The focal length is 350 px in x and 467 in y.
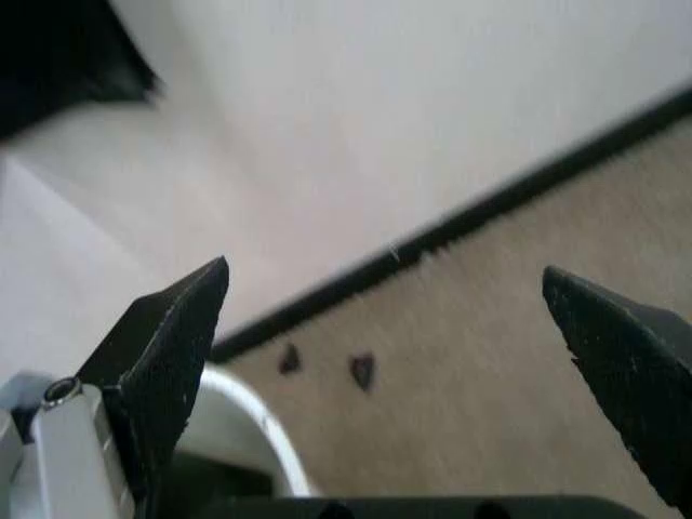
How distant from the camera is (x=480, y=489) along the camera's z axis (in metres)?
0.439

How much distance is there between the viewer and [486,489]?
0.436 metres

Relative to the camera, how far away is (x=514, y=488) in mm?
425
